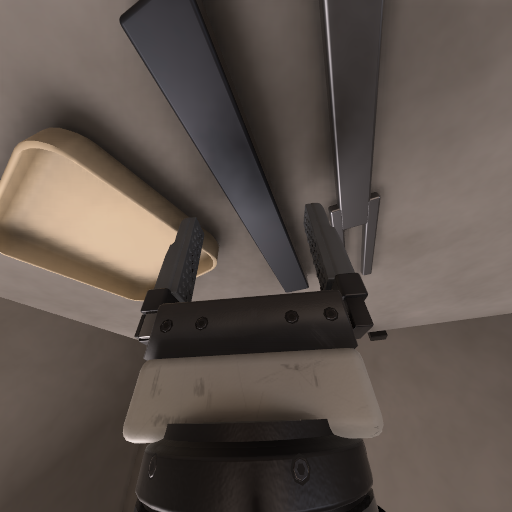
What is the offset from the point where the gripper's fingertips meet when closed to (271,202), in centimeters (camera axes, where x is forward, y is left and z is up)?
(-0.2, -1.3, 1.1)

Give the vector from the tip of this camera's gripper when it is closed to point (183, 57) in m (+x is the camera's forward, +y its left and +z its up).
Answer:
(-0.054, 0.025, 0.052)

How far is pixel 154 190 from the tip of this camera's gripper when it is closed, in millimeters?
71

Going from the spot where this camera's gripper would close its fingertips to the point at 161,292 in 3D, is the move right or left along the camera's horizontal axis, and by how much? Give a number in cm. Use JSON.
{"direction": "left", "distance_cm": 4.0}

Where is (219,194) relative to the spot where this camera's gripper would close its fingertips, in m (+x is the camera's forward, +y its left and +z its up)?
(0.013, 0.024, 0.021)

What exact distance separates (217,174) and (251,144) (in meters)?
0.03

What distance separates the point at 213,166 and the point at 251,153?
22mm

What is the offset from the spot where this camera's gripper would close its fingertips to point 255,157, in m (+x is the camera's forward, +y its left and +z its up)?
(-0.024, -0.003, 0.029)

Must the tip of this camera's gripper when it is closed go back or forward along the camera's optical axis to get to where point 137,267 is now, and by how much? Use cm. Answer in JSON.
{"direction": "forward", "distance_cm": 7.5}

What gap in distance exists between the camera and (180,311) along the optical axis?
7.2 cm

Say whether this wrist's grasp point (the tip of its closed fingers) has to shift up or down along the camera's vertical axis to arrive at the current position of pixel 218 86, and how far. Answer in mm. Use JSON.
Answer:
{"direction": "up", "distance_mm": 47}

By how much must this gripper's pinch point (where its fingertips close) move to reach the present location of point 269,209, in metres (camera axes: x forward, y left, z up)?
(0.003, -0.012, 0.008)

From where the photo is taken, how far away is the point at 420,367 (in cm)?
172.6

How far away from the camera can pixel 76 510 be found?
1652mm

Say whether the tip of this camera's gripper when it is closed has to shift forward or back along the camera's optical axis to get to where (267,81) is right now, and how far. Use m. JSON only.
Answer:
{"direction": "back", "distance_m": 0.035}

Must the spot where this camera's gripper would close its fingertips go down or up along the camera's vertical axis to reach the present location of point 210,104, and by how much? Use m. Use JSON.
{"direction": "up", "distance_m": 0.043}

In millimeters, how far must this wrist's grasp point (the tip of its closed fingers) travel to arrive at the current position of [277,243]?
39

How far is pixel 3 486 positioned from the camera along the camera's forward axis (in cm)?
135.8

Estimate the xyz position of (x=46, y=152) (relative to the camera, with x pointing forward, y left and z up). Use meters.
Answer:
(0.111, 0.121, 0.060)

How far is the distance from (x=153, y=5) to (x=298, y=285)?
0.671 ft
